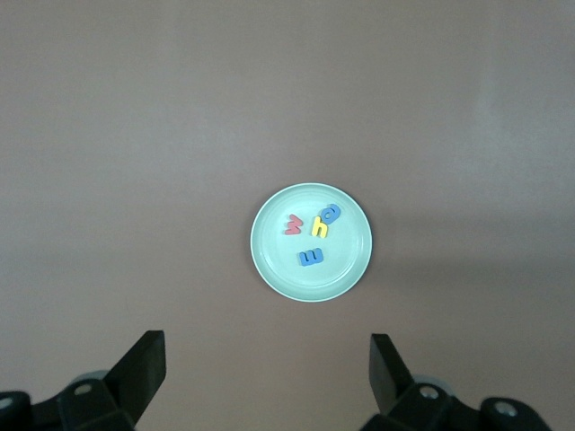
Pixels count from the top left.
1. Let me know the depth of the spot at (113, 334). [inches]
25.3 inches
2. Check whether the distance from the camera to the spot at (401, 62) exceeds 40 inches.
no
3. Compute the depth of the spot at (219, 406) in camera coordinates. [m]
0.643 metres
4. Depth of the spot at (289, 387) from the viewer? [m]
0.630 metres
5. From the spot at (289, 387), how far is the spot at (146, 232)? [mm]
380 millimetres
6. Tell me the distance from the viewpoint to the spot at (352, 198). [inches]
23.1 inches
